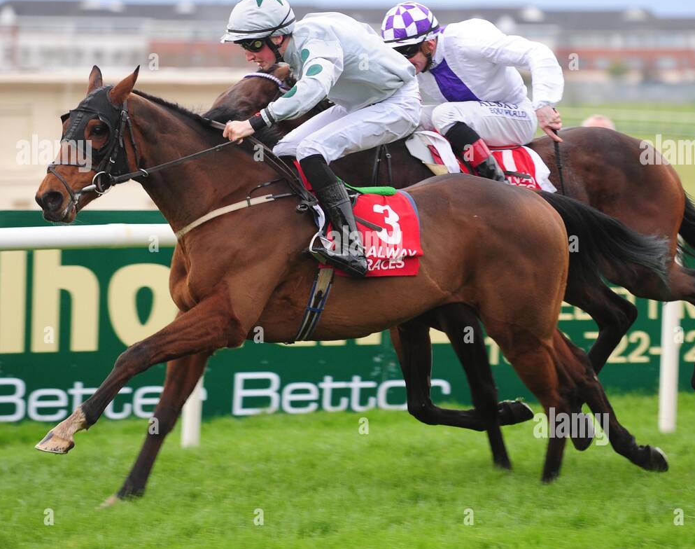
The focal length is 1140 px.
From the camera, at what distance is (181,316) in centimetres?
439

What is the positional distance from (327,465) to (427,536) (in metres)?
1.24

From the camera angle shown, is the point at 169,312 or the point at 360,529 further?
the point at 169,312

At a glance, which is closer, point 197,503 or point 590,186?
point 197,503

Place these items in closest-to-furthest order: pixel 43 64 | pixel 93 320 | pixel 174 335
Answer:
1. pixel 174 335
2. pixel 93 320
3. pixel 43 64

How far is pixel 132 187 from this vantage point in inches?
484

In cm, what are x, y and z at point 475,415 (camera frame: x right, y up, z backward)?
(60, -67, -536)

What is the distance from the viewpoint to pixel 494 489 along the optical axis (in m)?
4.97

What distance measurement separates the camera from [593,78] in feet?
166

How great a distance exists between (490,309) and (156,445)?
151 centimetres

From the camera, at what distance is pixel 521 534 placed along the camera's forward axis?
4.25 m

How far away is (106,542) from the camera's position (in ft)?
13.5

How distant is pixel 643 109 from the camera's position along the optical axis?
3915 cm

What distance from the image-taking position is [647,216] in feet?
18.8

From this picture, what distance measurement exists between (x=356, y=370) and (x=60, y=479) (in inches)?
77.9

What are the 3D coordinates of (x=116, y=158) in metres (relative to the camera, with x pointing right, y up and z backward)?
(-0.88, 0.44, -4.32)

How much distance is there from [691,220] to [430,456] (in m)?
1.90

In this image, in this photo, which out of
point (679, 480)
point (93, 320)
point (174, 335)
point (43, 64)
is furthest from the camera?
point (43, 64)

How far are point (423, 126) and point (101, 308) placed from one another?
203cm

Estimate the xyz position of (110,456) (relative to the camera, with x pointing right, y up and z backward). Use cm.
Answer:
(-113, -87, -546)

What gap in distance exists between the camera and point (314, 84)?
171 inches

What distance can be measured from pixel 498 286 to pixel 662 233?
140cm

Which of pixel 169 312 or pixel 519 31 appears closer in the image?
pixel 169 312
